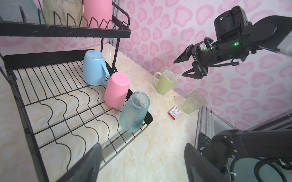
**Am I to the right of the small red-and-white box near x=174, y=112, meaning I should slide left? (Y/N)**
N.

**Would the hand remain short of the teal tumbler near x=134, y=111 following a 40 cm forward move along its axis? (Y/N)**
N.

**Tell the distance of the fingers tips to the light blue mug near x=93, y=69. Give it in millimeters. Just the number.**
333

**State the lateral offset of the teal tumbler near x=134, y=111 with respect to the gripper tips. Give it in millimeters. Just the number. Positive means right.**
-22

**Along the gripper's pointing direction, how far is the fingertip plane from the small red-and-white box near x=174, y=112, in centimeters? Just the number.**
33.0

